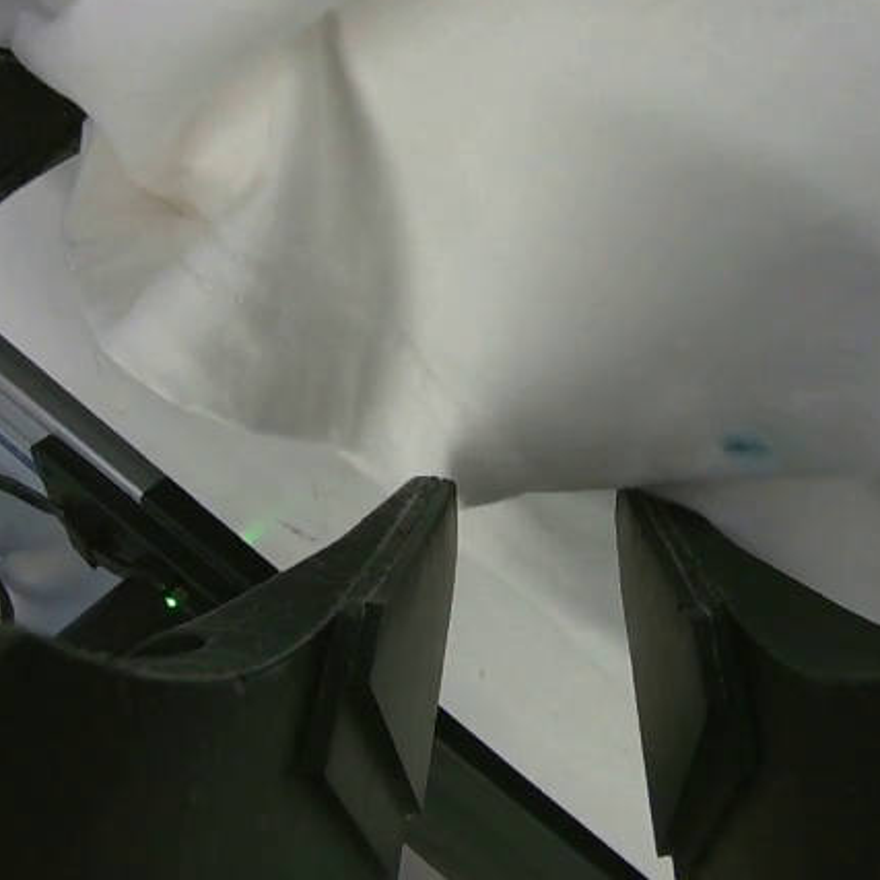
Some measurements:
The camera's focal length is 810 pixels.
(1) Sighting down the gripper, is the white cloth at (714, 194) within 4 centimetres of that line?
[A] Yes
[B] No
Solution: B
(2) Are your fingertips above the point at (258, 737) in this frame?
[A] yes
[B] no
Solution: A
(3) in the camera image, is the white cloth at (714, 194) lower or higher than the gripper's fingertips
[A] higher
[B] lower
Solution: A
